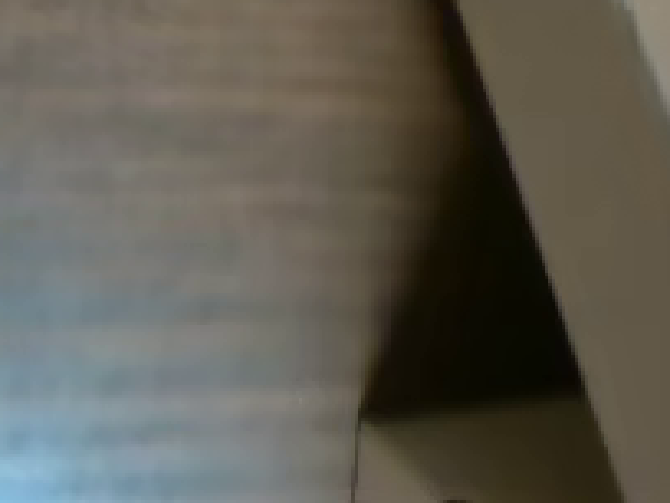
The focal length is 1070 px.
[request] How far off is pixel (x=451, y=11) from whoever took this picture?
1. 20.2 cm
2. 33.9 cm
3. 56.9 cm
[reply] 1
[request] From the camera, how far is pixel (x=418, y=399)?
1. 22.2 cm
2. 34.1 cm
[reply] 1
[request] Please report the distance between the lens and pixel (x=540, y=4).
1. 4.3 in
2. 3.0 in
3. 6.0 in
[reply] 3
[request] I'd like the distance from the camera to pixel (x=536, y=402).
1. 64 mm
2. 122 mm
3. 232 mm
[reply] 3
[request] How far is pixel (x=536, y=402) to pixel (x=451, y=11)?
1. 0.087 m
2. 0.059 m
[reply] 1
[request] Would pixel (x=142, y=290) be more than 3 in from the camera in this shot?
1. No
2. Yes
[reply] 2
